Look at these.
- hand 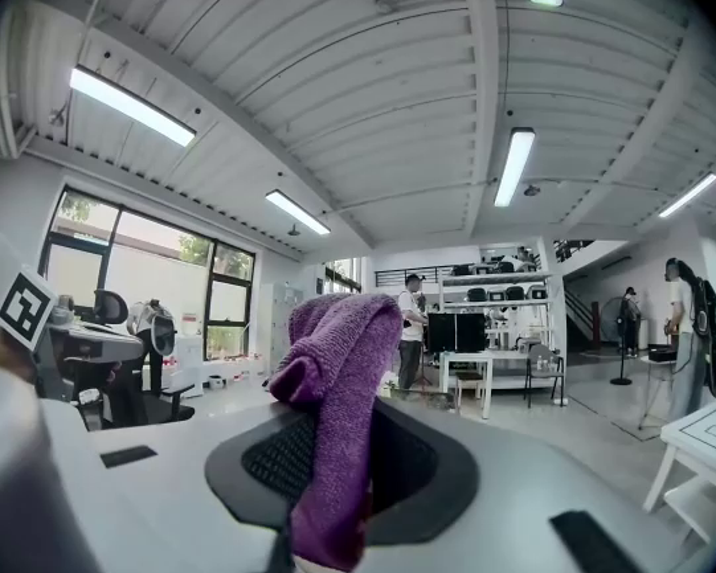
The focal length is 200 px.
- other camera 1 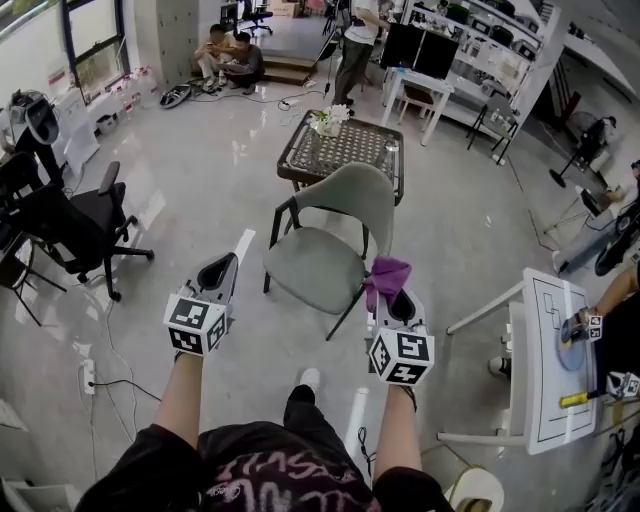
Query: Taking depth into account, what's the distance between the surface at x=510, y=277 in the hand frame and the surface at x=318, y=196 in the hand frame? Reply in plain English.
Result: Roughly 3.08 metres in a straight line.
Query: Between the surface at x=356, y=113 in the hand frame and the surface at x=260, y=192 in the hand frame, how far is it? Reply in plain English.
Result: I get 1.77 metres.
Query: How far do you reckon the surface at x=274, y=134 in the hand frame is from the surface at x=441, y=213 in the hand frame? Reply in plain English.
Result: Best guess: 2.68 metres.
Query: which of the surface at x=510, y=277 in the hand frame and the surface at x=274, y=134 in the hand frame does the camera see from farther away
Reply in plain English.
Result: The surface at x=510, y=277 in the hand frame, by depth.
